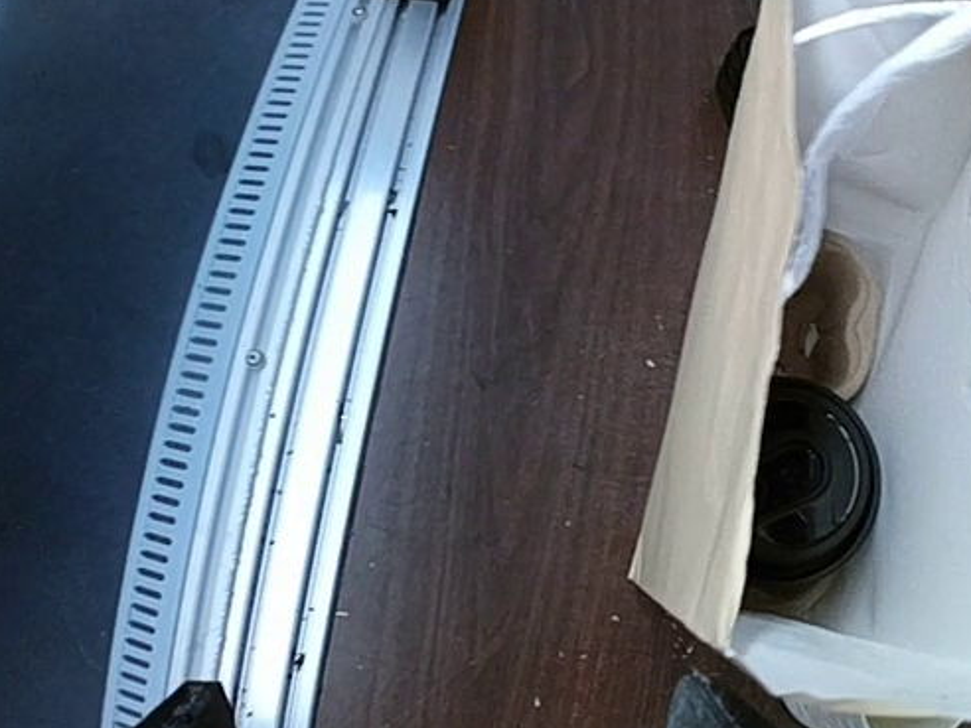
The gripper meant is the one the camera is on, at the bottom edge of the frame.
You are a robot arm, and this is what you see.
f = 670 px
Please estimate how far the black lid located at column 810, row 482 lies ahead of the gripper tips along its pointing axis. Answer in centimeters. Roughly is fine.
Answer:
14
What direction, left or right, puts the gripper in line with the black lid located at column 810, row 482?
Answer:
right
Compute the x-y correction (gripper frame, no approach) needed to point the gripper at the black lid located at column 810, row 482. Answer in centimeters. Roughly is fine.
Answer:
15 right, then 6 down
